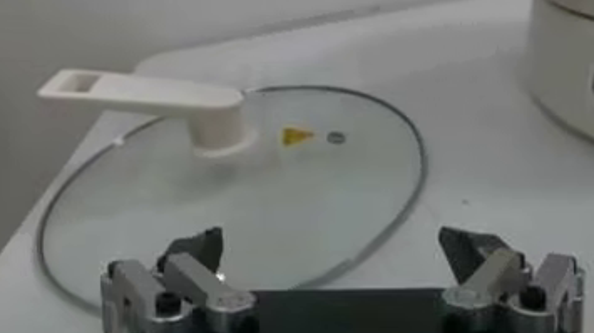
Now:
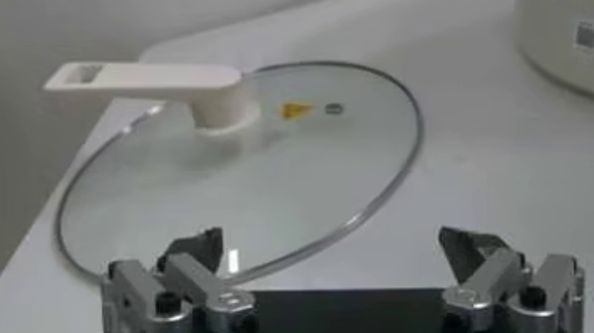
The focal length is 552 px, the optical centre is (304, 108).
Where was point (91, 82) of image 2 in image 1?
[86, 92]
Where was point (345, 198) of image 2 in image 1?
[343, 233]
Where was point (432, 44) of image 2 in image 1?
[438, 78]
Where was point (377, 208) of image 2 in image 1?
[376, 246]
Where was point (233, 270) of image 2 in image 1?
hidden
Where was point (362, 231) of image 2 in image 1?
[362, 270]
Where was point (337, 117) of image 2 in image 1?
[338, 147]
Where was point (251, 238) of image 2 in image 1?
[246, 265]
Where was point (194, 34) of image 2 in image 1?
[196, 48]
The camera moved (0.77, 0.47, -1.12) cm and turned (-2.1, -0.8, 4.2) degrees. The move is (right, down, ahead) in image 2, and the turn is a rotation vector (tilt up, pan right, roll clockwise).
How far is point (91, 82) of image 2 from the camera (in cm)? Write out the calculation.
Match in image 1: (86, 92)
Lens distortion: small
Without the rotation = (86, 92) rotated by (2.1, 0.8, -4.2) degrees = (93, 88)
Shift in y = 88 − 82 = 6 px, too small to triangulate
Depth ≈ 39.0 cm
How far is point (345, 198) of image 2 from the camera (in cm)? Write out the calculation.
Match in image 1: (343, 233)
Lens distortion: small
Without the rotation = (343, 233) rotated by (2.1, 0.8, -4.2) degrees = (359, 209)
Shift in x = 359 − 345 = 14 px
Pixels from centre = 359 − 304 = 55 px
Depth = (focal length × move right − pixels from centre × move ahead) ÷ shift = (552 × 0.77 − 55 × (-1.12)) ÷ 14 = (425.04 − (-61.6)) ÷ 14 = 486.64 ÷ 14 = 34.8 cm
